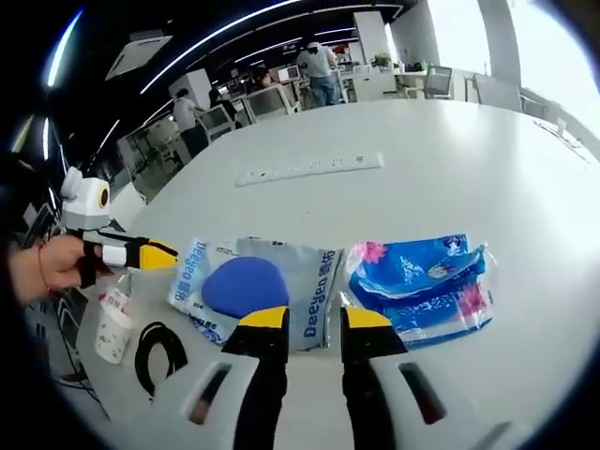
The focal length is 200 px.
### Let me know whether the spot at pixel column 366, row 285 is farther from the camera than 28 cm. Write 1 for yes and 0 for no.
0

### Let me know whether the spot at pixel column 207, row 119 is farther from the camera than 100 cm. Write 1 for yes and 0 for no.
1

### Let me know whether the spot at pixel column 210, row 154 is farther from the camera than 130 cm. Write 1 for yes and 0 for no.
0

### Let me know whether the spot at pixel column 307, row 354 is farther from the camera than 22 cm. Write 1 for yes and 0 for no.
0

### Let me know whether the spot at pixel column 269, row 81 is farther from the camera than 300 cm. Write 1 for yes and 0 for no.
0

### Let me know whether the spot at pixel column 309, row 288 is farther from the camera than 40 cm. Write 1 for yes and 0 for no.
0

